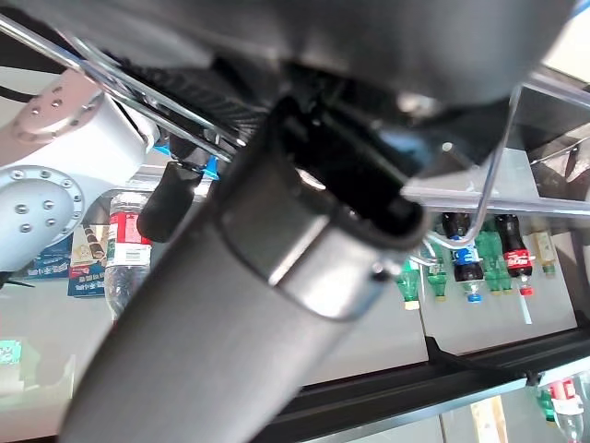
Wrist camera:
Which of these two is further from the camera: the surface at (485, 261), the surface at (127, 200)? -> The surface at (485, 261).
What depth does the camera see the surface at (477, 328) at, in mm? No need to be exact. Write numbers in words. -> Nine hundred twenty-six millimetres.
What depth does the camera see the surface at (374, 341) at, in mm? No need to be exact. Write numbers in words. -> Seven hundred ninety-two millimetres.
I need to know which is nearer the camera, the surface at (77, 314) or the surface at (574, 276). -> The surface at (77, 314).
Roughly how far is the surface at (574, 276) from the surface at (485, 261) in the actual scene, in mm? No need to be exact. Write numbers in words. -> Seven hundred forty millimetres.
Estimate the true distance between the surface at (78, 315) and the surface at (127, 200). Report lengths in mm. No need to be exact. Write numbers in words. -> Three hundred thirty-four millimetres.
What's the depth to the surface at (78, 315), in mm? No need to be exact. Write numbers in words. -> Five hundred seventy-seven millimetres.
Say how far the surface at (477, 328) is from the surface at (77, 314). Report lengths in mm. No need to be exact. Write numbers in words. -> One thousand one hundred thirty-five millimetres.
